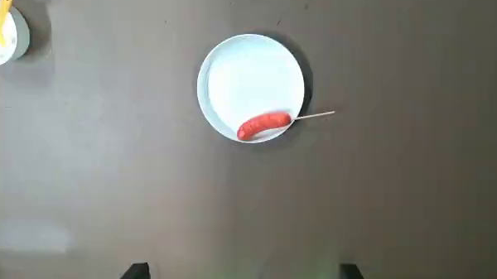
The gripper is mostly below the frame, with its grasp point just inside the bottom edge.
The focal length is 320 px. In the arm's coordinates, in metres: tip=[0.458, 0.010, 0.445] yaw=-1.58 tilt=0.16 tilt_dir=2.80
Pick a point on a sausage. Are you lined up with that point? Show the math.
Sausage: at (263, 125)
Spot straight below the gripper: (272, 123)
Gap right in the picture ≈ -0.016 m
Gap up in the picture ≈ -0.003 m
Picture right, in the arm's axes = (cos(yaw), sin(yaw)) = (cos(-1.58), sin(-1.58)) = (-0.009, -1.000)
Picture up, in the arm's axes = (-sin(yaw), cos(yaw)) = (1.000, -0.009)
Move = gap right × picture right + gap up × picture up = -0.016 × (-0.009, -1.000) + (-0.003) × (1.000, -0.009) = (-0.003, 0.016) m
New position = tip + move = (0.458, 0.010) + (-0.003, 0.016) = (0.455, 0.026) m
Distance to move = √((-0.003)² + 0.016²) = 0.016 m
Lined up (within 0.02 m)? 0.016 < 0.02, so yes
